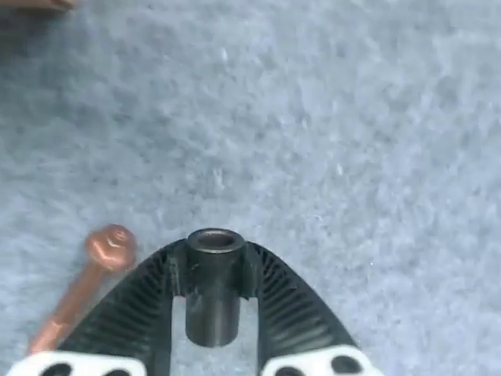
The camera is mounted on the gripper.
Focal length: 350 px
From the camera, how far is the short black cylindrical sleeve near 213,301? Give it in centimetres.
Approximately 11.6 cm
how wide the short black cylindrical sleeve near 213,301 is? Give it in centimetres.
Approximately 1.8 cm
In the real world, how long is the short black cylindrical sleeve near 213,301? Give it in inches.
Approximately 1.6 in
